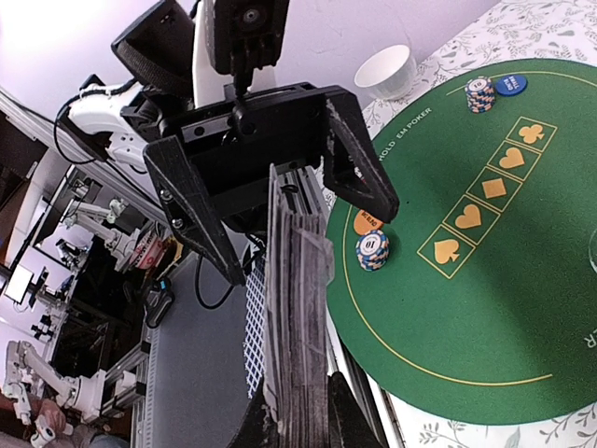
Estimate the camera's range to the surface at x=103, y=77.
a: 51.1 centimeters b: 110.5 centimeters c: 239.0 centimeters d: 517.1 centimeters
a
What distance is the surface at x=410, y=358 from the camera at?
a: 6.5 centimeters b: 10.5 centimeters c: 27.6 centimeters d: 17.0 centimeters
c
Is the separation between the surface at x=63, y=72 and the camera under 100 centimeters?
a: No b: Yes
b
